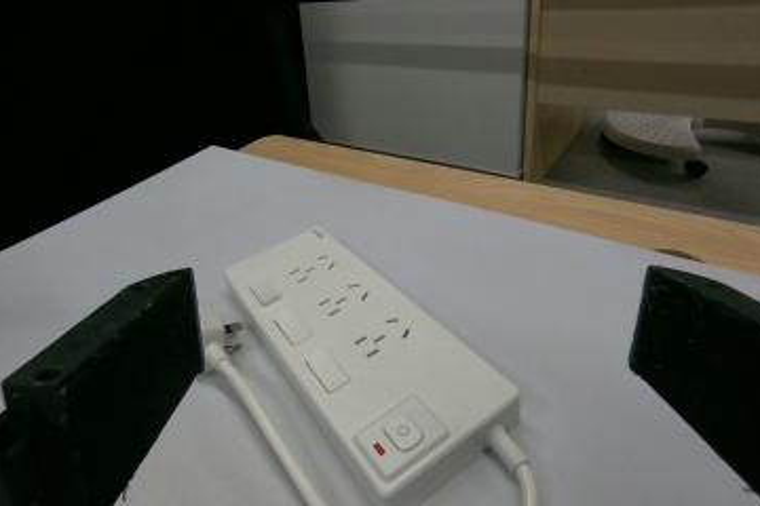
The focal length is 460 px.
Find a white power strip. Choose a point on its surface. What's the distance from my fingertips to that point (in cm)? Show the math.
Where the fingertips would meet: at (411, 279), depth ~ 11.2 cm
White power strip: at (404, 395), depth ~ 23.2 cm
Ahead = object depth - fingertip depth = 23.2 - 11.2 = 12.0 cm
Right of the fingertips ~ 0.6 cm
Down from the fingertips ~ 6.6 cm
Distance = sqrt(ahead**2 + right**2 + down**2) = sqrt(12.0**2 + 0.6**2 + 6.6**2) = 13.7 cm
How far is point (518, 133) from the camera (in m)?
1.47
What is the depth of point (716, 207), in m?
1.36
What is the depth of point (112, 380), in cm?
6.6
